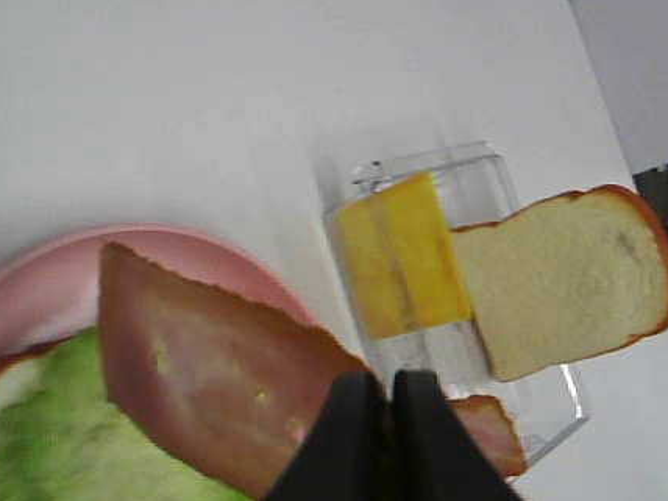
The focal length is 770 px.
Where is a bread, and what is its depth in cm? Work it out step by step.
Pixel: (572, 278)
Edge pixels: (547, 200), (595, 355)
Size in the image = √((595 - 547)² + (355 - 200)²) = 162 px
Physical size ≈ 9.9 cm
Distance = focal length × physical size / size in the image = 770 × 9.9 / 162 = 47.1 cm
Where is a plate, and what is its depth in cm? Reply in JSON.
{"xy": [36, 298], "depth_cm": 31.7}
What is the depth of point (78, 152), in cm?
36.1
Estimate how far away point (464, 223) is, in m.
0.527
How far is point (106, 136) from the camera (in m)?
0.372
